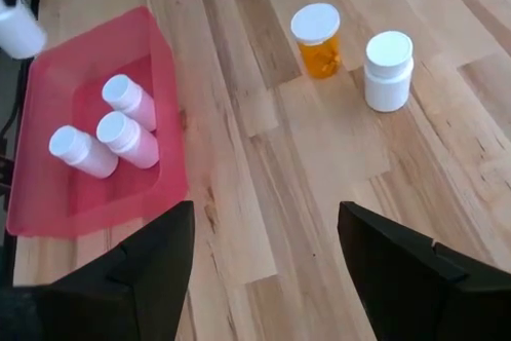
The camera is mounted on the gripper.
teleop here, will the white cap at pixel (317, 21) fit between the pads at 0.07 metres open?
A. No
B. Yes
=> B. Yes
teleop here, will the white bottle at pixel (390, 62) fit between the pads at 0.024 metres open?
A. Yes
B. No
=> B. No
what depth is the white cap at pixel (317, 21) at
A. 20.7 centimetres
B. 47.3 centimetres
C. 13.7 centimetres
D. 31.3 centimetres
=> D. 31.3 centimetres
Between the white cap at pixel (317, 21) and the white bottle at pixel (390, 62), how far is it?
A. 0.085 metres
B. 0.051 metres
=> A. 0.085 metres
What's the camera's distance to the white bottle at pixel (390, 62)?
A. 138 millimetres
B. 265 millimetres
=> B. 265 millimetres
